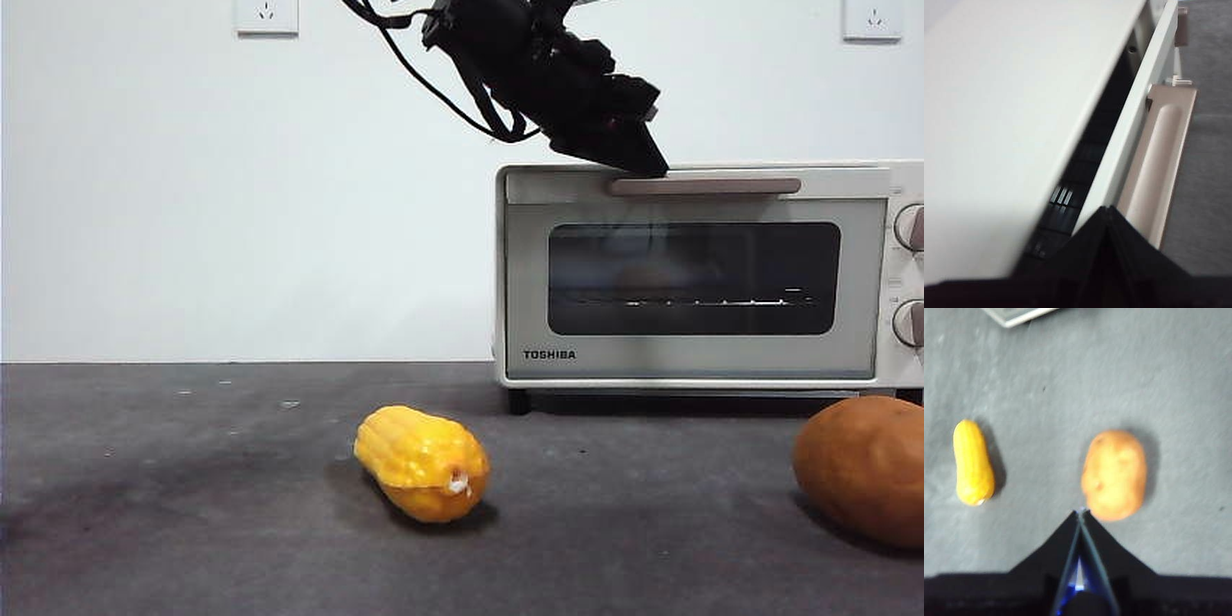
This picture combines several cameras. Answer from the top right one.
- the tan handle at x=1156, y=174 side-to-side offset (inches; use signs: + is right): +0.9
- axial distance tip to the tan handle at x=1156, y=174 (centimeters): 3.4
